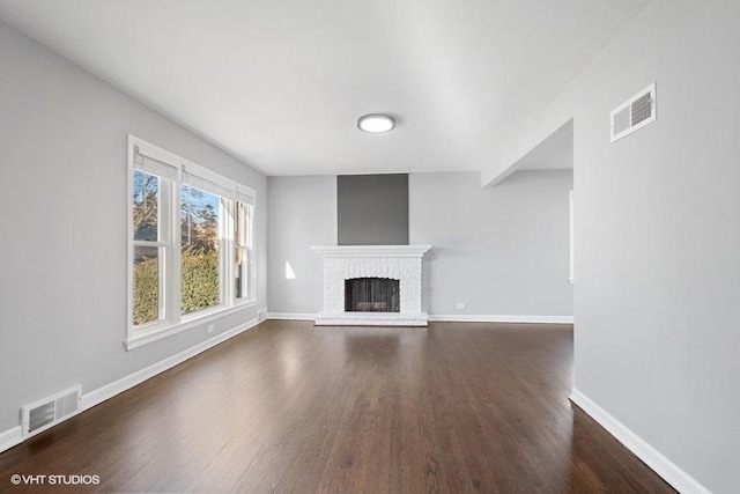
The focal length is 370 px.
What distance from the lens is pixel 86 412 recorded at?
2.71 metres

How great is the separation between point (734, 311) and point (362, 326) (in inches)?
194

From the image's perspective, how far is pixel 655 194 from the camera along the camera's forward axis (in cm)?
199

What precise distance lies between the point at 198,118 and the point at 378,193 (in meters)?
3.37

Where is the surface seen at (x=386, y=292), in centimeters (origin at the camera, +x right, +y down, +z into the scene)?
(30, 80, 648)

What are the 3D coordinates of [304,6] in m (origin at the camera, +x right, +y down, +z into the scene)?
(-0.37, -1.36, 2.06)

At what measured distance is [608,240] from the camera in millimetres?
2449

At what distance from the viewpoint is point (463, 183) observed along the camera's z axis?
6391 mm

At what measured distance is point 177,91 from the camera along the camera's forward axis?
3.14 m

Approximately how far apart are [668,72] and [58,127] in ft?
12.4

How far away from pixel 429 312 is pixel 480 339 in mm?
1439

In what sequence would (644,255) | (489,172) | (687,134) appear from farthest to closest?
(489,172) → (644,255) → (687,134)

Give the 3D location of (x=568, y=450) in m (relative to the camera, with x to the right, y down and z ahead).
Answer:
(1.18, 1.21, 2.18)

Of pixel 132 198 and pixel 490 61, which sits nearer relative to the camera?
pixel 490 61

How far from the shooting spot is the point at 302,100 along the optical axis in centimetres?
331

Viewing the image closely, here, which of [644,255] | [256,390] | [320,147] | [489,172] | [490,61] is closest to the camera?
[644,255]

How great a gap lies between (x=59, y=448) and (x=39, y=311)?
87cm

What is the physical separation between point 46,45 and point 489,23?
289 cm

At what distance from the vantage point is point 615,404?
2348 mm

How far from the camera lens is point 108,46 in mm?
2463

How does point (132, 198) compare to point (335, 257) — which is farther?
point (335, 257)

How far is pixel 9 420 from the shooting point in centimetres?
222

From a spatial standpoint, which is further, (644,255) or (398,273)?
(398,273)
